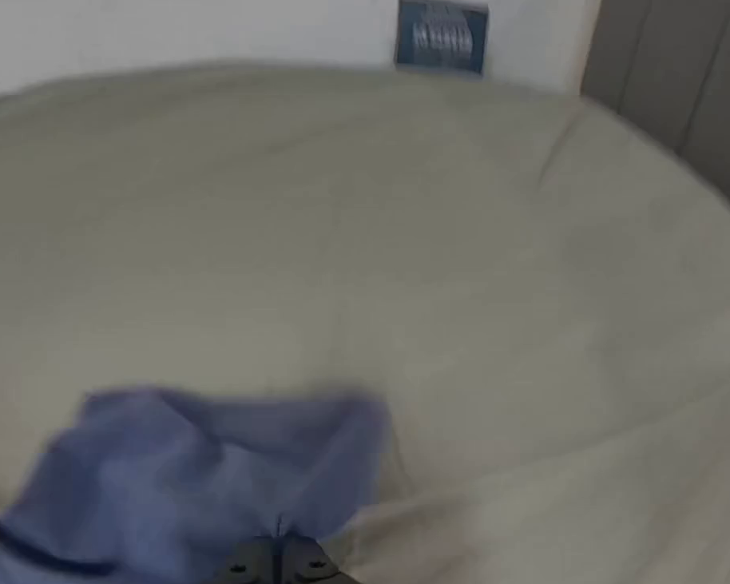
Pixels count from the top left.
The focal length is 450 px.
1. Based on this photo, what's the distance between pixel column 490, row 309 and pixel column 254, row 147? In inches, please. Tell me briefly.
Close to 11.0 inches.
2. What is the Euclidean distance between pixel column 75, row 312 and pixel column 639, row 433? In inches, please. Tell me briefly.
Close to 14.1 inches.
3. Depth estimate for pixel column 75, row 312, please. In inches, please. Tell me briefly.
Pixel column 75, row 312 sits about 9.8 inches away.
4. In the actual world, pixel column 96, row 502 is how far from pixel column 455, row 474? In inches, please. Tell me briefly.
roughly 6.6 inches
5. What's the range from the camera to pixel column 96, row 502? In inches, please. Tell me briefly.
6.0 inches, roughly.
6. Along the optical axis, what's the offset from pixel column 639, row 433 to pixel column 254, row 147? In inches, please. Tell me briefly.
Approximately 7.7 inches.
